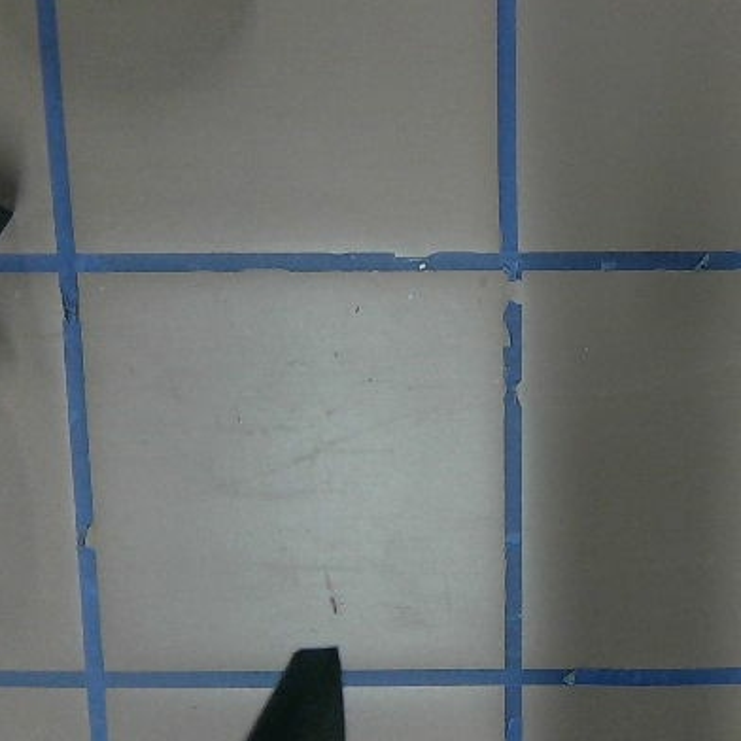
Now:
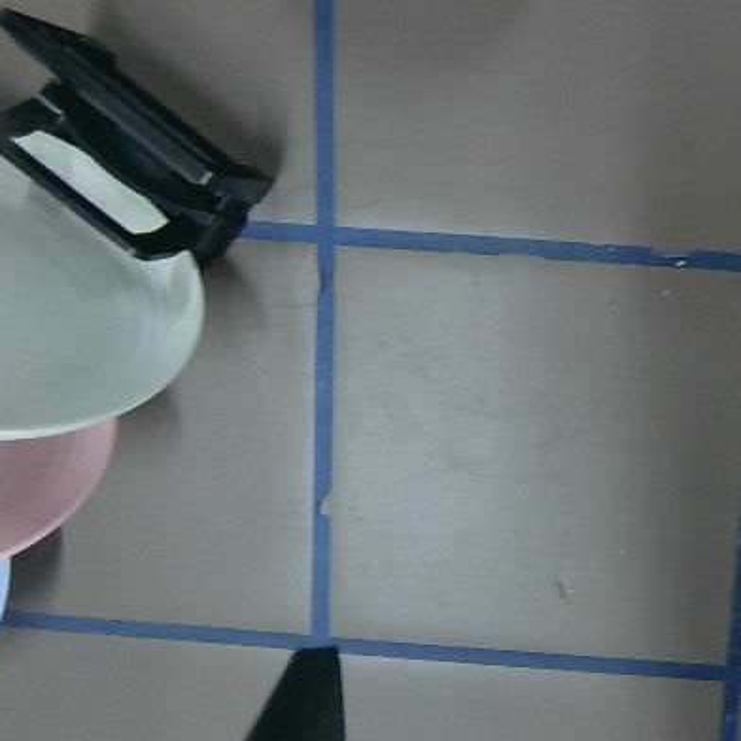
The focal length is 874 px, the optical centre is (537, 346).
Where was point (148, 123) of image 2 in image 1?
out of view
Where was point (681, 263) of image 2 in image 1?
[423, 266]
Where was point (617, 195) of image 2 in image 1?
[352, 204]
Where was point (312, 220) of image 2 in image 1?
[53, 249]
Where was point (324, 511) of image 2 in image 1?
[88, 544]
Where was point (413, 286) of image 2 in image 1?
[158, 307]
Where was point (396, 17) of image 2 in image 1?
[118, 44]
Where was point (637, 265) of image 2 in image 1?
[380, 272]
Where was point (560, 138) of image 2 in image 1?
[291, 152]
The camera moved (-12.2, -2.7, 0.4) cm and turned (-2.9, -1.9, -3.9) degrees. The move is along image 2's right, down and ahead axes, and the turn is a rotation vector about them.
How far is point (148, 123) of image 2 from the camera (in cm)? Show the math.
Same point in image 1: out of view, so can't triangulate
Depth by eye ≈ 42.1 cm
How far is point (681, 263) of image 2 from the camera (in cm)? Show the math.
Same point in image 1: (423, 266)
Lens distortion: small
Without the rotation = (423, 266) rotated by (2.9, 1.9, 3.9) degrees = (459, 215)
Parallax in x = 459 - 681 = -222 px
Pixels from centre = 459 - 537 = -78 px
Depth = (focal length * move right - pixels from centre * move ahead) / parallax = (874 * (-12.2) - (-78) * 0.4) / (-222) = (-10662.8 - (-31.2)) / (-222) = -10631.6 / (-222) = 47.9 cm
